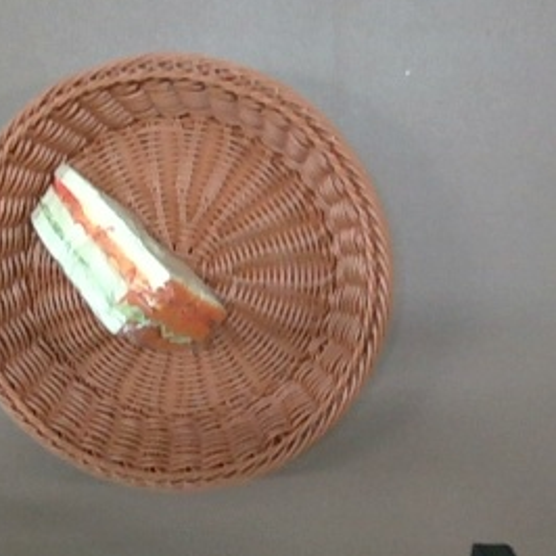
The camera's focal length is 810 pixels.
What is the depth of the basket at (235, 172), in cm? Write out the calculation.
True size: about 28.9 cm
Opposite edges: (172, 55), (172, 488)
Size in pixels = 488 - 55 = 433 px
Distance from the camera = focal length * true size / size in pixels = 810 * 28.9 / 433 = 54.1 cm
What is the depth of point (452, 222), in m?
0.588
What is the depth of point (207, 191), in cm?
57.1
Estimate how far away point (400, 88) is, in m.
0.571
